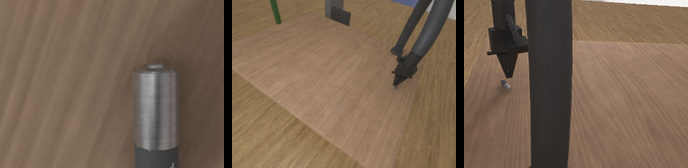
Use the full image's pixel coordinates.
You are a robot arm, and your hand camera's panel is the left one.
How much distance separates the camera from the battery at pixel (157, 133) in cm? The camera is 12.3 cm from the battery at pixel (157, 133).
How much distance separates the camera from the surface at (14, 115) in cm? The camera is 13.5 cm from the surface at (14, 115).
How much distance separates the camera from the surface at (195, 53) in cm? The camera is 13.3 cm from the surface at (195, 53).
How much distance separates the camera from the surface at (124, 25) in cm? The camera is 13.0 cm from the surface at (124, 25).
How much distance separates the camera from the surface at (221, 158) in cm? The camera is 14.1 cm from the surface at (221, 158).
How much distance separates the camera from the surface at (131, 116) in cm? The camera is 13.7 cm from the surface at (131, 116).
